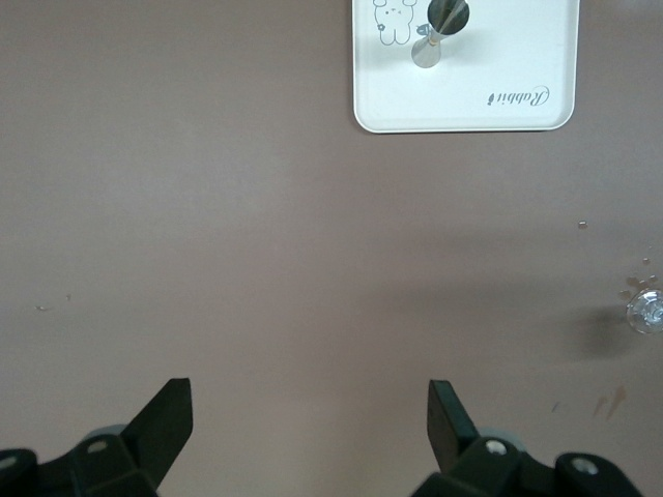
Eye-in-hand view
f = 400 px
distance from the cream tray located at (498, 63) to pixel (519, 373)?
Options: 424.5 cm | 96.5 cm | 202.3 cm | 46.0 cm
46.0 cm
Depth of the cream tray located at (498, 63) from the viewer?
Options: 390.9 cm | 56.0 cm | 204.5 cm | 107.0 cm
56.0 cm
Quick one: depth of pixel (538, 228)?
Options: 59.1 cm | 41.7 cm
59.1 cm
Tell me the distance from the viewpoint to pixel (519, 373).
Options: 36.8 cm | 61.8 cm
61.8 cm
How far away does pixel (364, 36) sit from the point where this was shot?
Options: 55.7 cm | 32.8 cm
55.7 cm
dist pixel (458, 364) to pixel (538, 228)?
Options: 14.5 cm | 23.8 cm
23.8 cm
how far away is pixel (478, 379) from pixel (45, 382)
Options: 31.6 cm | 67.6 cm | 310.4 cm | 144.9 cm
67.6 cm
the depth at pixel (478, 379)?
Options: 61.9 cm | 95.4 cm
61.9 cm
